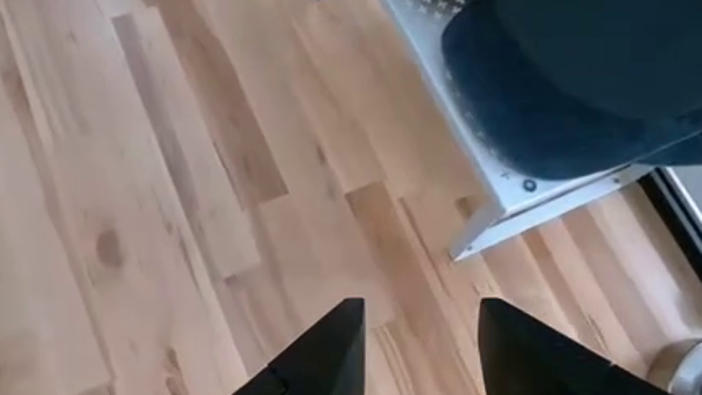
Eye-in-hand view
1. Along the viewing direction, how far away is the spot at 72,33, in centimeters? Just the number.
50.8
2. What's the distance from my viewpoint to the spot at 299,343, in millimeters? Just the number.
82
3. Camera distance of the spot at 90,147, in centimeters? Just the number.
46.6
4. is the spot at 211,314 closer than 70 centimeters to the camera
Yep.
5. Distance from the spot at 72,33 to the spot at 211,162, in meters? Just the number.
0.184
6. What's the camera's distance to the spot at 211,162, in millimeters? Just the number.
472
